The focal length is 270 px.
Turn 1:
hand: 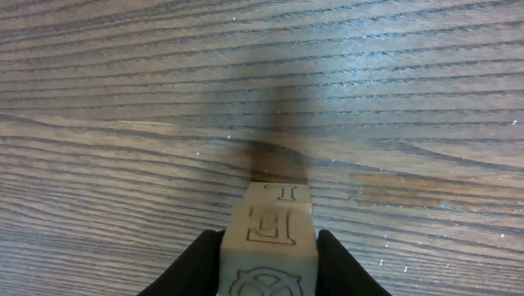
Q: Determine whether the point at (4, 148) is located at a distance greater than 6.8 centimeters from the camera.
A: Yes.
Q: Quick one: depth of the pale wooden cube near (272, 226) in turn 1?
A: 9.3 centimeters.
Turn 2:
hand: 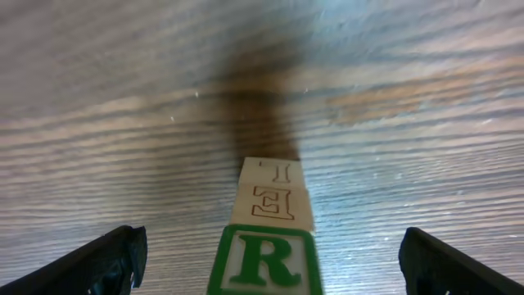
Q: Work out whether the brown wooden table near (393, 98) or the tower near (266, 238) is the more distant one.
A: The brown wooden table.
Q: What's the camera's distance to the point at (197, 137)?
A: 14.4 centimeters.
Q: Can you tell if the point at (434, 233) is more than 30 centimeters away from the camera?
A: No.
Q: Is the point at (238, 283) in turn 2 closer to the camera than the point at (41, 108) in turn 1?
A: Yes.
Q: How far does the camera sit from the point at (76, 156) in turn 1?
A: 15.5 centimeters.
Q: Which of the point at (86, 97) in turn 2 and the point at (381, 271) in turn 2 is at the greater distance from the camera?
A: The point at (381, 271) in turn 2.
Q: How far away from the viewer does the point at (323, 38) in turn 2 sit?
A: 12.2 centimeters.
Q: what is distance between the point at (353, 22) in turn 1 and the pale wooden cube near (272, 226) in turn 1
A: 10.1 centimeters.
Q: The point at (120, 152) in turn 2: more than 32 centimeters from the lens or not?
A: No.
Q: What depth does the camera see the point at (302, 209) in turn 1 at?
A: 10.8 centimeters.
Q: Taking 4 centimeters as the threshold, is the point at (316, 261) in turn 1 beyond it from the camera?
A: Yes.
